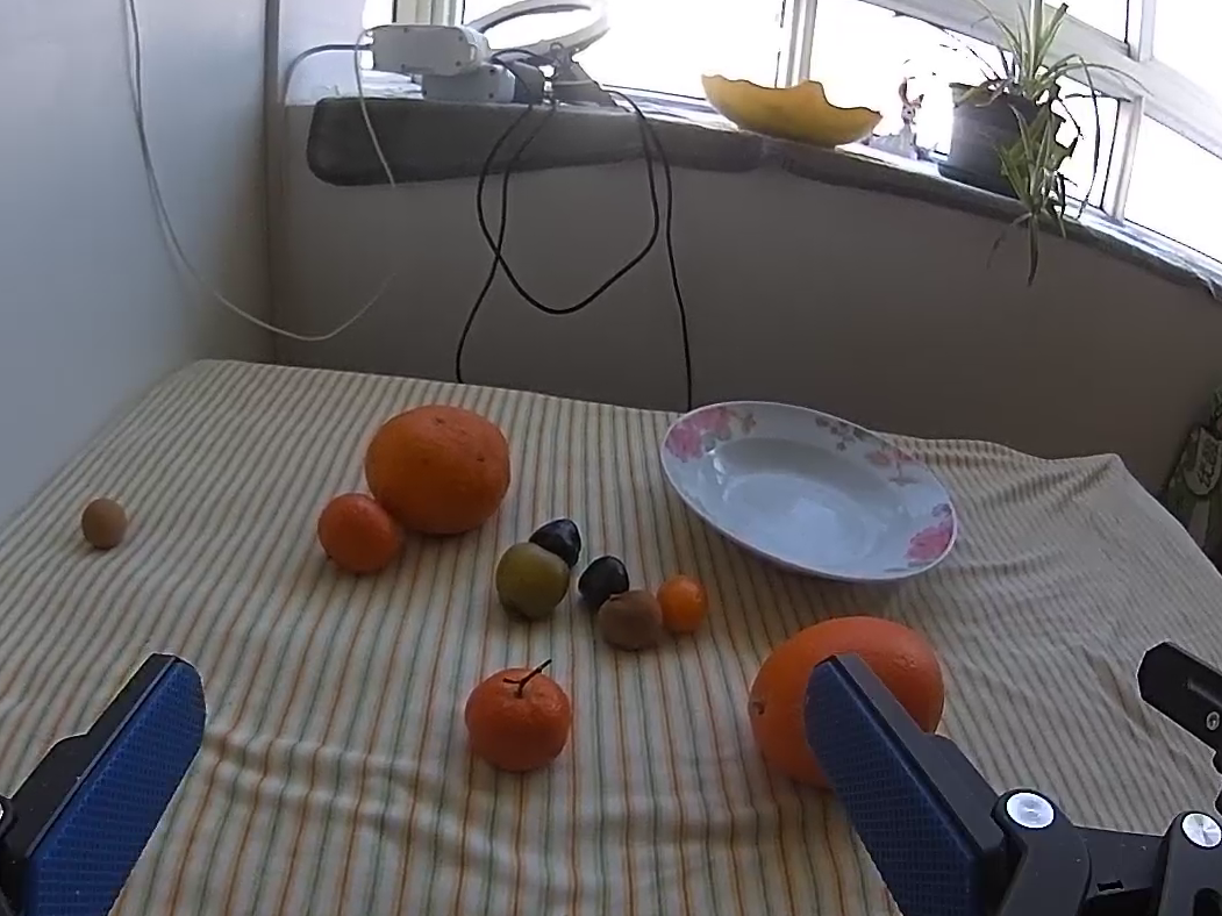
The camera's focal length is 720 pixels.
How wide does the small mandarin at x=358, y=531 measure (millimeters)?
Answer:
41 millimeters
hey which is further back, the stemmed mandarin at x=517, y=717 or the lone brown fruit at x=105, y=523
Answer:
the lone brown fruit
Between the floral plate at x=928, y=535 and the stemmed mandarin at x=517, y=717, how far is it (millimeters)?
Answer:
252 millimeters
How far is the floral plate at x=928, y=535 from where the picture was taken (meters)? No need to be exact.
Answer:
0.33 meters
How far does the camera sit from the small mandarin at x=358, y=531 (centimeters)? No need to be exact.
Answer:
32 centimeters
